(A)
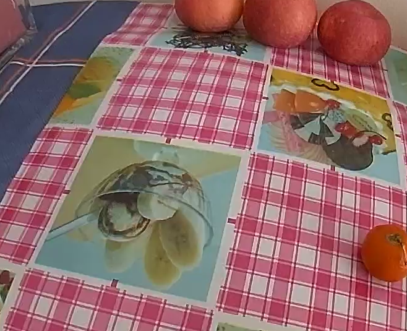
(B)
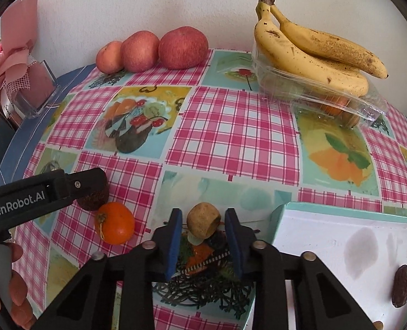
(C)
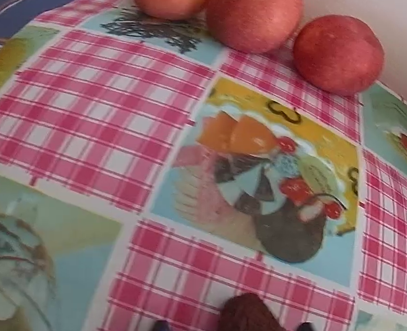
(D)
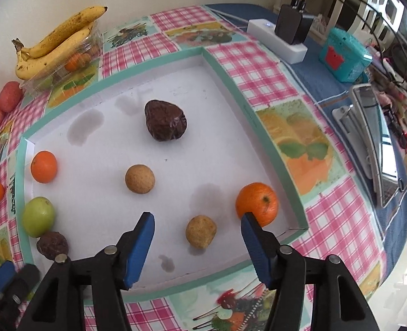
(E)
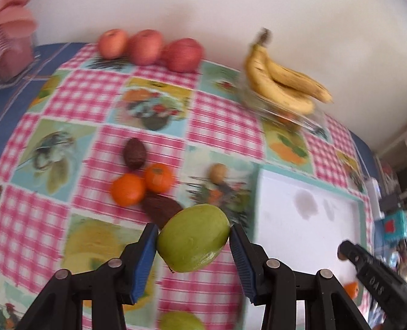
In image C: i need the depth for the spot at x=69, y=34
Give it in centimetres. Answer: 20.2
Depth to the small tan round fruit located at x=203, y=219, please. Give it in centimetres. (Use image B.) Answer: 11.2
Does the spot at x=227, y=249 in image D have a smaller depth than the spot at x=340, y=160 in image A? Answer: Yep.
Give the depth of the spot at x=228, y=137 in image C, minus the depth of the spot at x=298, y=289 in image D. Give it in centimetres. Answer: 12.5
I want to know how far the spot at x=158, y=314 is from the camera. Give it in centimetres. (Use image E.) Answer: 15.0
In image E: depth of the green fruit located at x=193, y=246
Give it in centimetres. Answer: 9.6
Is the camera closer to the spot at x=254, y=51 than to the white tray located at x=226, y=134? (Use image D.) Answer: Nope.
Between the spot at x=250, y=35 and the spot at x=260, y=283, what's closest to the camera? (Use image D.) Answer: spot at x=260, y=283
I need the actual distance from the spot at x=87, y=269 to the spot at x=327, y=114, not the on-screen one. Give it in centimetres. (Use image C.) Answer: 19.8
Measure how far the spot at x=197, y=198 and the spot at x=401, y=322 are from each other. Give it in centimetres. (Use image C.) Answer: 14.4
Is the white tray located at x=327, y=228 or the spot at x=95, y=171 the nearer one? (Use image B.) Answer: white tray located at x=327, y=228
